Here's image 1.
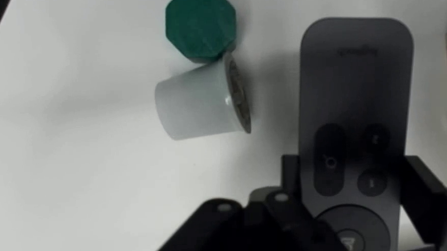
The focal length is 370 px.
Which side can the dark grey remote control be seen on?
right

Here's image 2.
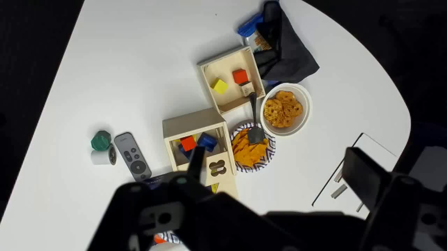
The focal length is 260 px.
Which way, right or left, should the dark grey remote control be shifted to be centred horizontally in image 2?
right

